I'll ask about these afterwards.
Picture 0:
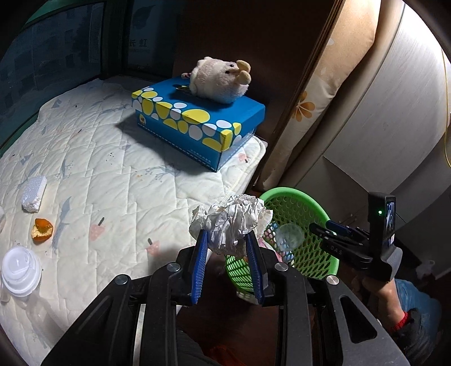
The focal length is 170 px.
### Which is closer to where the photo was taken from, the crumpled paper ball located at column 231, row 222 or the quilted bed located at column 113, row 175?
crumpled paper ball

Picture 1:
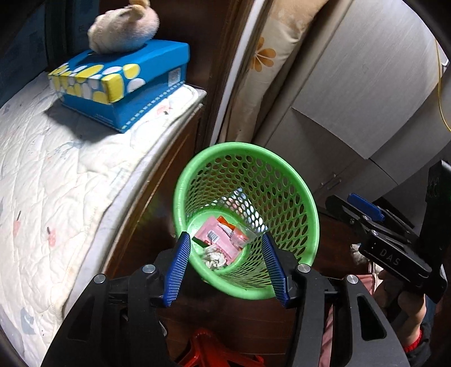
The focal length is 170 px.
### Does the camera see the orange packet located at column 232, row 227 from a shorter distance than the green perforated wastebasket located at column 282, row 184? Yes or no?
no

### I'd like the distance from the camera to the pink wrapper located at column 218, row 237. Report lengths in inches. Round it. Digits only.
17

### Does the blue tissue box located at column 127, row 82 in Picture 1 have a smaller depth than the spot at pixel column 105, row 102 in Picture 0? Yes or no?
yes

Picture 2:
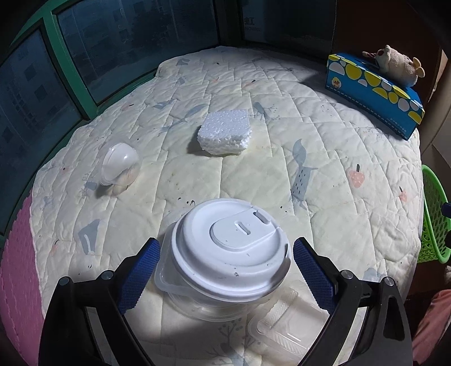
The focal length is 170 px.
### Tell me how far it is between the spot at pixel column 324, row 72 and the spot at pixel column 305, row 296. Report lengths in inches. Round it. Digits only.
21

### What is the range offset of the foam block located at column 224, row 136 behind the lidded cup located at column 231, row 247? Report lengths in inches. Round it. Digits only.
3

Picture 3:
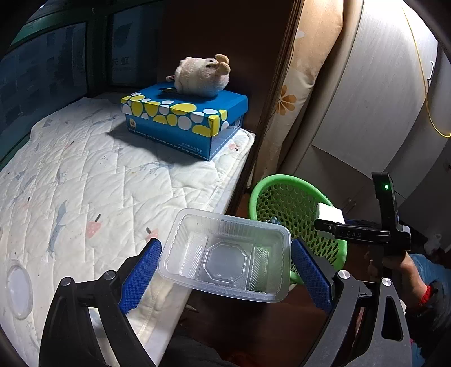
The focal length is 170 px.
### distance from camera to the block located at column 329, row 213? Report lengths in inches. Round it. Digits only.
11

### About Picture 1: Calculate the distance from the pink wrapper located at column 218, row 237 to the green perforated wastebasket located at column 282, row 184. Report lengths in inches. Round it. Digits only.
8

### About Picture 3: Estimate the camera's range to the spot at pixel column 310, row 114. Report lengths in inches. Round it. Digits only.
25

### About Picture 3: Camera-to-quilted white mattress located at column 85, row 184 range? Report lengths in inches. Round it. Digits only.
9

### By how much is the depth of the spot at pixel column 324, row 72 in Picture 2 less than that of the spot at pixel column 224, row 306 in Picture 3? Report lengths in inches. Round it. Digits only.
11

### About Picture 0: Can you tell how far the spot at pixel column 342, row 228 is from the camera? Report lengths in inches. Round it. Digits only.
10

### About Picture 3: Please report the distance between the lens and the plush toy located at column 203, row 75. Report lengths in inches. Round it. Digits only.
9

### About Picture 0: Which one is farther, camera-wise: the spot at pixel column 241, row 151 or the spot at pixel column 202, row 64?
spot at pixel column 241, row 151

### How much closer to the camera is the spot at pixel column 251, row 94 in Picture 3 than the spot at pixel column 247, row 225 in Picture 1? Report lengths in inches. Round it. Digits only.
6

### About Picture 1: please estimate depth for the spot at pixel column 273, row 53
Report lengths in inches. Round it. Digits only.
16

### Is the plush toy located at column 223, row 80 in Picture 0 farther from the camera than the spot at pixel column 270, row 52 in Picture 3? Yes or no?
no

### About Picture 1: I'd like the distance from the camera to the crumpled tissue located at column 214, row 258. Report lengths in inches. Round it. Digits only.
16

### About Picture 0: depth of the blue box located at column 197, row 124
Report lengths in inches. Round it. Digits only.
9

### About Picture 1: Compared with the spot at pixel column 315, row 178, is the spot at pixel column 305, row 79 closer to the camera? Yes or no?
yes

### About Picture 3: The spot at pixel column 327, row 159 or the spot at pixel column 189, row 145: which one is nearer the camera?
spot at pixel column 189, row 145

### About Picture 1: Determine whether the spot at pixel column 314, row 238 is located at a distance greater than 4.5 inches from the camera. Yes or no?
yes

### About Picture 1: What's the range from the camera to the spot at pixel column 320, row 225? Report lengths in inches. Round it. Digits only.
36

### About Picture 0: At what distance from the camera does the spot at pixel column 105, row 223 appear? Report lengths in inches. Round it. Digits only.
8

